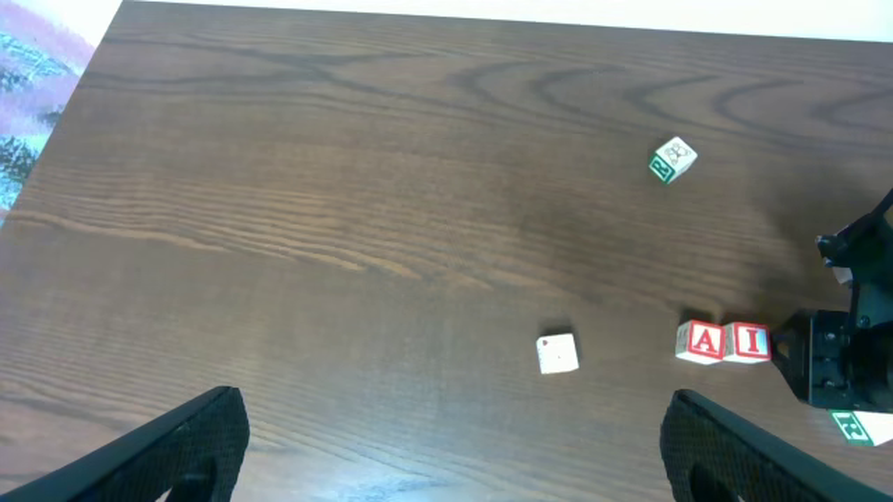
lateral gap from the gripper to the cube at 699,336 (cm; use signs: + is right): +22
forward fingertip travel left to the cube at 699,336 (cm): 25
